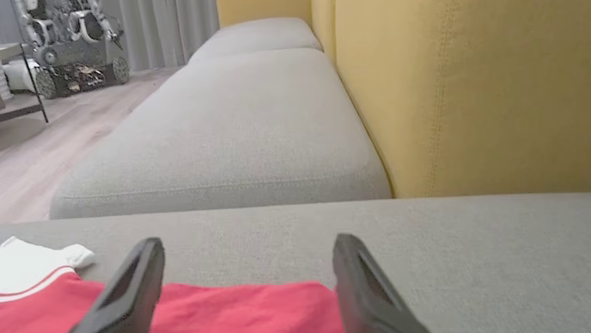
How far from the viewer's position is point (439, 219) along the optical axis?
1.405 ft

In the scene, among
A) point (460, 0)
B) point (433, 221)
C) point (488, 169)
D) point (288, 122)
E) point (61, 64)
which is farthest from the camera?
point (61, 64)

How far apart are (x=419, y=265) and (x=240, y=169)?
1.187ft

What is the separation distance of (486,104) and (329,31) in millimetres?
1238

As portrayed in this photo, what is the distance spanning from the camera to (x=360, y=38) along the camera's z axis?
973 mm

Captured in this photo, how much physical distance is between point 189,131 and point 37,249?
40.8 cm

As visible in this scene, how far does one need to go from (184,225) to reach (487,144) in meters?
0.380

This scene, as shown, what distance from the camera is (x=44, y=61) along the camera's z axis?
305.0cm

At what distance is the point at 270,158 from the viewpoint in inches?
26.44

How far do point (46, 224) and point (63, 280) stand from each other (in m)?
0.193

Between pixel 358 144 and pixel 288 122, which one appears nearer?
pixel 358 144

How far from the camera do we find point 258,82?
109.5 centimetres

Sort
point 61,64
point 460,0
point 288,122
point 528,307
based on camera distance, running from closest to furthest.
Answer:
point 528,307, point 460,0, point 288,122, point 61,64

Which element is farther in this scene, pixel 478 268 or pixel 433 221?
pixel 433 221

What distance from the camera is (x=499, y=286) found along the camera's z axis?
0.324 m

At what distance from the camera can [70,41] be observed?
3171mm

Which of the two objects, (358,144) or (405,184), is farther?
(358,144)

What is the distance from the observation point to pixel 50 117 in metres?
2.538

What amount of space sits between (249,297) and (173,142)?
0.495 metres

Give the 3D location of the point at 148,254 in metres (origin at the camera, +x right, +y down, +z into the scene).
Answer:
(-0.036, 0.021, 0.098)

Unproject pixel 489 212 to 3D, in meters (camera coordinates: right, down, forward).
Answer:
(0.191, 0.047, 0.441)

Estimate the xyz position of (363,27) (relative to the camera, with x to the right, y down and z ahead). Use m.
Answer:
(0.136, -0.280, 0.928)

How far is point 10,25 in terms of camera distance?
140.60 inches
